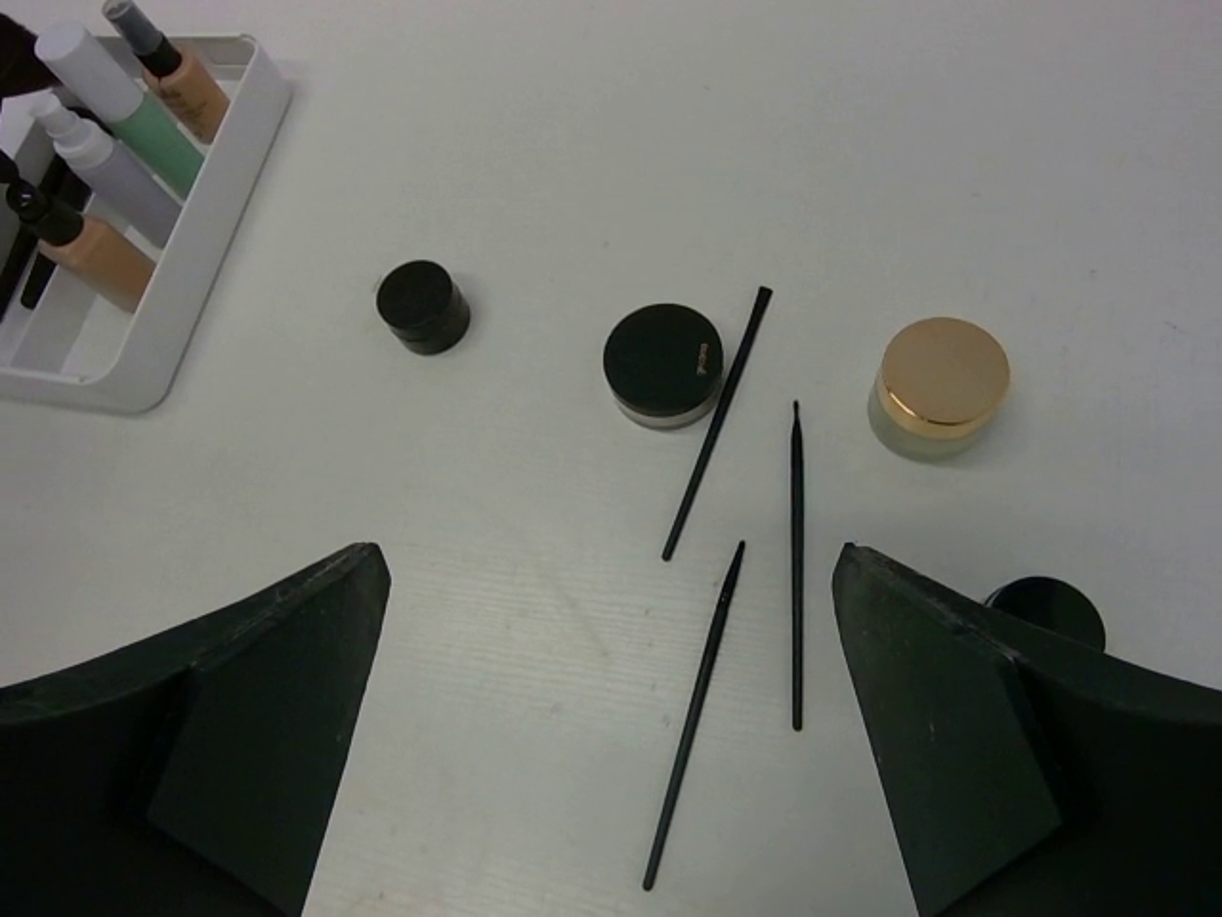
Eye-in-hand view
### Which horizontal direction must the small jar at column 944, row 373 itself travel to be centred in the picture?
[A] right
[B] left
[B]

### Going by the photo, to move the small jar to where the white three-compartment plastic tray at column 73, row 352 is, would you go right or left?
[A] left
[B] right
[A]

### Is the width of the small jar shorter than 0.07m?
[A] No
[B] Yes
[B]

